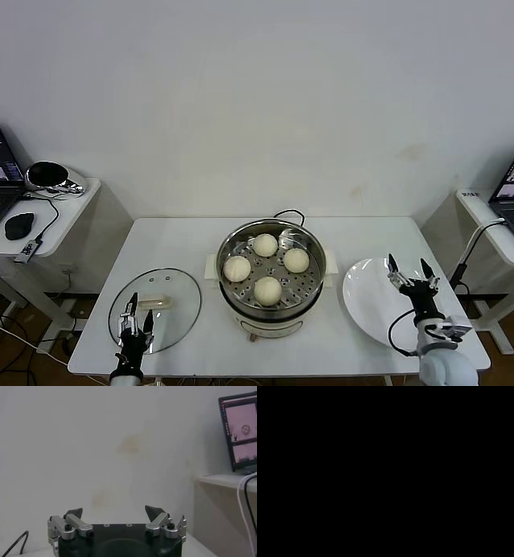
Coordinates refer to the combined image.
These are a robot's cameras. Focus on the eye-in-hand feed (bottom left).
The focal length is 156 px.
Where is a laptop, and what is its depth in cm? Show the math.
Location: (239, 431)
Edges: (237, 394), (237, 469)
Span in the image = 469 - 394 = 75 px
Physical span ≈ 26.1 cm
Depth = focal length · physical span / span in the image = 156 · 26.1 / 75 = 54.3 cm
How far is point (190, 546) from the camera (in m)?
0.441
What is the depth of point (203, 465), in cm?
63.4
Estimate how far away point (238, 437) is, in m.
0.530
